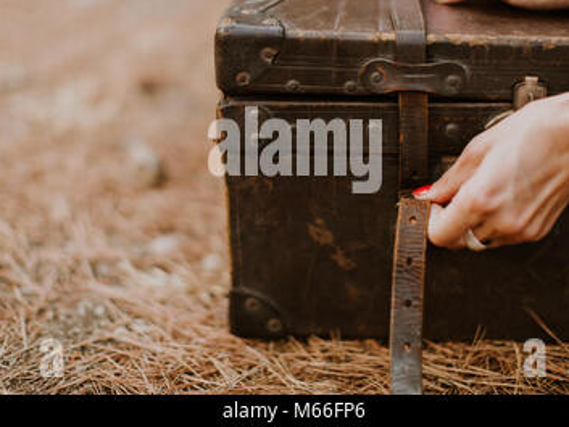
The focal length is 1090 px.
Guess how far the leather strap at pixel column 408, row 297 is from the lens. In cm, please. Number only.
86.7
Given the suitcase latch at pixel column 413, row 76 and the point at column 126, row 215, return the one farther from the camera.
point at column 126, row 215
In this image, which is closer: the point at column 237, row 36 or the point at column 150, row 208?
point at column 237, row 36
